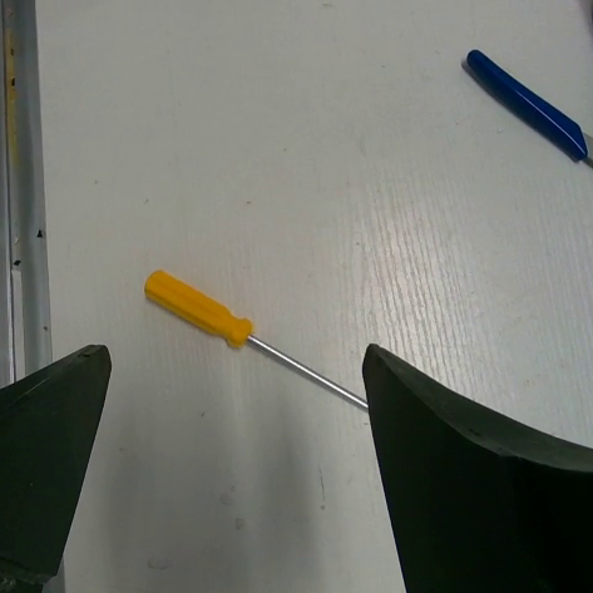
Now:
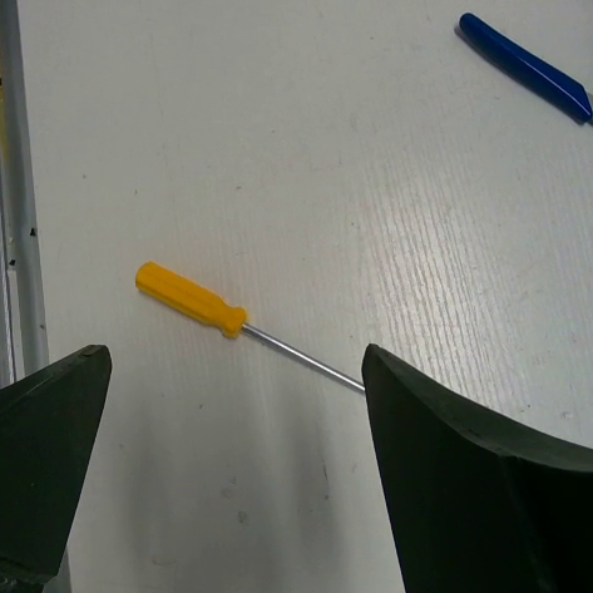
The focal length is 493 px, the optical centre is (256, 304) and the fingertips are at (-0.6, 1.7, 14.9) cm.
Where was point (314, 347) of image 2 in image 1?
[316, 361]
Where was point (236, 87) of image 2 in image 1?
[250, 103]
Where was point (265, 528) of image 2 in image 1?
[261, 535]
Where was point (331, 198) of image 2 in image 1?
[338, 218]
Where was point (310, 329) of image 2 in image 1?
[313, 343]
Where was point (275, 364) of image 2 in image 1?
[278, 376]
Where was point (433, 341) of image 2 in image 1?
[430, 360]
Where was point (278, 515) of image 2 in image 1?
[276, 523]
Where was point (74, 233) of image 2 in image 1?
[83, 238]
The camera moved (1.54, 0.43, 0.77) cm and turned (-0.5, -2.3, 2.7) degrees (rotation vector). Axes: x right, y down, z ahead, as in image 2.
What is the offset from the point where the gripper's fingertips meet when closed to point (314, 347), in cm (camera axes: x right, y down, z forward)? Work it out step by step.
Same point in image 1: (316, 361)
Lens distortion: small
Corrected for the turn = (316, 361) rotated by (0.5, 2.3, -2.7) degrees = (339, 354)
Shift in x = 339 − 314 = 25 px
Pixels from centre = 339 − 256 = 83 px
Depth = (focal length × move right − pixels from centre × move ahead) ÷ shift = (493 × 1.54 − 83 × 0.77) ÷ 25 = (759.22 − 63.91) ÷ 25 = 695.31 ÷ 25 = 27.8 cm
Right of the camera = (x − centre x) × depth ÷ focal length = (314 − 256) × 27.8 ÷ 493 = 3.3 cm
Down from the camera = (y − centre y) × depth ÷ focal length = (347 − 304) × 27.8 ÷ 493 = 2.4 cm
Offset = (right, down, depth) − fingertips = (3.3, 2.4, 27.8) − (-0.6, 1.7, 14.9) = (3.9, 0.7, 12.9) cm
Between the fingers? no
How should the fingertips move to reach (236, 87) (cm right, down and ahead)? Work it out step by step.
Same point in image 1: (250, 103)
Lens distortion: small
Corrected for the turn = (250, 103) rotated by (0.5, 2.3, -2.7) degrees = (260, 98)
Shift in x = 260 − 236 = 24 px
Pixels from centre = 260 − 256 = 4 px
Depth = (focal length × move right − pixels from centre × move ahead) ÷ shift = (493 × 1.54 − 4 × 0.77) ÷ 24 = (759.22 − 3.08) ÷ 24 = 756.14 ÷ 24 = 31.5 cm
Right of the camera = (x − centre x) × depth ÷ focal length = (236 − 256) × 31.5 ÷ 493 = -1.3 cm
Down from the camera = (y − centre y) × depth ÷ focal length = (87 − 304) × 31.5 ÷ 493 = -13.9 cm
Offset = (right, down, depth) − fingertips = (-1.3, -13.9, 31.5) − (-0.6, 1.7, 14.9) = (-0.7, -15.6, 16.6) cm
Between the fingers? no
